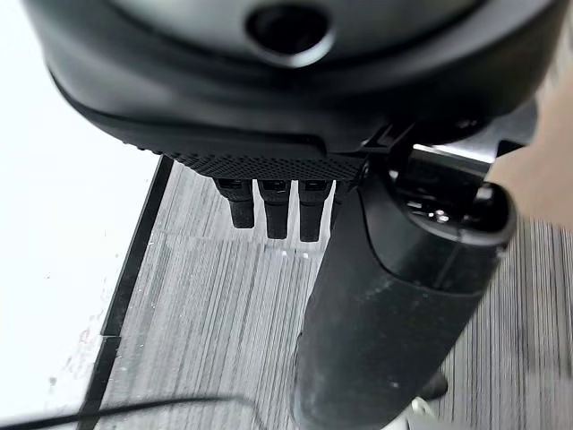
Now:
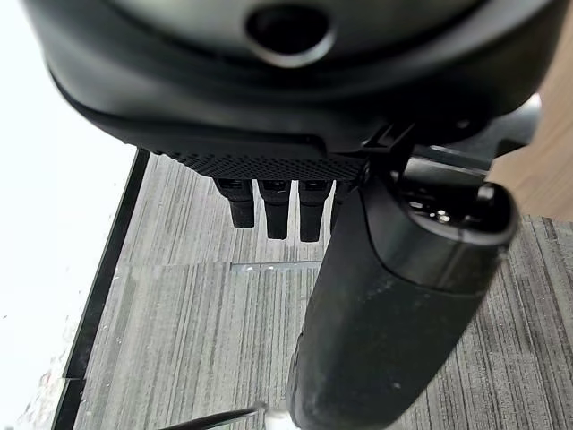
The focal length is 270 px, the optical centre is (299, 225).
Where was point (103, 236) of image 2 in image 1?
[139, 201]
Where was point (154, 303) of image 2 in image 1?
[187, 274]
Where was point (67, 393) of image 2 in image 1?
[104, 349]
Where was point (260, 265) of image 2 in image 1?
[295, 251]
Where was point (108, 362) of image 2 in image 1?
[143, 324]
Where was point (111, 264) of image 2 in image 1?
[147, 229]
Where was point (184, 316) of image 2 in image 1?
[216, 291]
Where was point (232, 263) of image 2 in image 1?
[266, 245]
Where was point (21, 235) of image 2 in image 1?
[63, 197]
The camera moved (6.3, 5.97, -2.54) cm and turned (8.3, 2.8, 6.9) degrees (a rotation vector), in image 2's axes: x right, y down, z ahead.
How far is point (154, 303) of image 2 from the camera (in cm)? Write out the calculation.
In image 1: (187, 274)
Lens distortion: small
Corrected for the turn = (187, 274) rotated by (-8.3, -2.8, -6.9) degrees = (176, 332)
Disparity in y = 332 - 303 = 29 px
Pixels from centre = 332 - 225 = 107 px
Depth = (focal length × move down - pixels from centre × move ahead) / disparity = (270 × 5.97 - 107 × (-2.54)) / 29 = (1611.9 - (-271.78)) / 29 = 1883.68 / 29 = 65.0 cm
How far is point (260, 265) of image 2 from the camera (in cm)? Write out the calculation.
In image 1: (295, 251)
Lens distortion: small
Corrected for the turn = (295, 251) rotated by (-8.3, -2.8, -6.9) degrees = (287, 292)
Disparity in x = 287 - 260 = 27 px
Pixels from centre = 287 - 299 = -12 px
Depth = (focal length × move right - pixels from centre × move ahead) / disparity = (270 × 6.3 - (-12) × (-2.54)) / 27 = (1701 - 30.48) / 27 = 1670.52 / 27 = 61.9 cm
